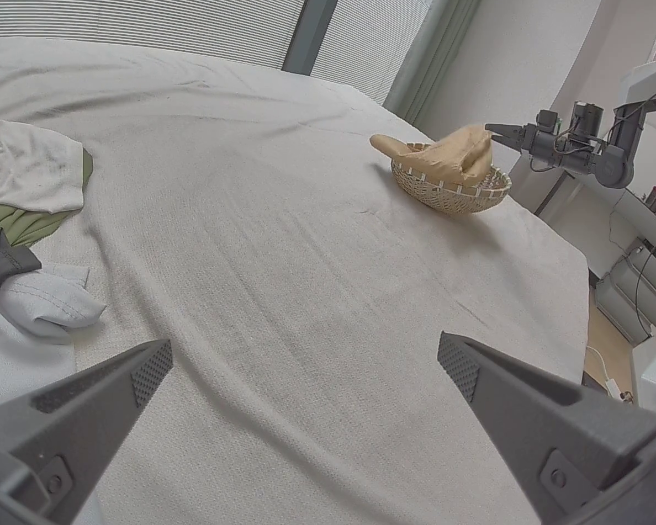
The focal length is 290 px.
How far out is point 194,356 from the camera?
0.210 meters

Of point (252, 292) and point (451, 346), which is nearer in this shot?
point (451, 346)

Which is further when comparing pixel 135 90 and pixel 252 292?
pixel 135 90

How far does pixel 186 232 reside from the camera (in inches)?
11.23

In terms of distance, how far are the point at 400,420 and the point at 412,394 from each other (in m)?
0.031

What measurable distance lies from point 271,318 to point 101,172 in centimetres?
27.4

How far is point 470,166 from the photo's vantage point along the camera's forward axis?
0.481m

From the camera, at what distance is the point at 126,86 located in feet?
1.408

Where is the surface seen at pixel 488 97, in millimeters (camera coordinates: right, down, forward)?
(1100, -1022, 1555)

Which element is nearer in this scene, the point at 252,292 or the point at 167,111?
the point at 252,292

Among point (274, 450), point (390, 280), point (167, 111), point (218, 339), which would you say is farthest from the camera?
point (167, 111)

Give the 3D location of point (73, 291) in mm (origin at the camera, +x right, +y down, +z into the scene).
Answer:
(-186, 32, 168)

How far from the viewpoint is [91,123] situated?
1.027 feet

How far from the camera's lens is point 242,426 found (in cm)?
19.5

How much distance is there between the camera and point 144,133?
0.356 meters

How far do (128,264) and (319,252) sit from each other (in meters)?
0.215

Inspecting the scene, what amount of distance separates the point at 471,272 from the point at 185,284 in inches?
16.80

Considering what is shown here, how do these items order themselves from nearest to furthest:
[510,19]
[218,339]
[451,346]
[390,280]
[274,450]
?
[451,346] → [274,450] → [218,339] → [390,280] → [510,19]

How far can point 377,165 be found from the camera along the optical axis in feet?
2.059

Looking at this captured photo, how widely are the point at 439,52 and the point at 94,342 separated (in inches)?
83.24

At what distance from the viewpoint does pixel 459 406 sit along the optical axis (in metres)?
0.280

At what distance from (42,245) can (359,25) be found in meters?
1.636

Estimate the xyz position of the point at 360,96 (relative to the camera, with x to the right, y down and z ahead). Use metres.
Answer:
(0.185, -0.837, 1.298)
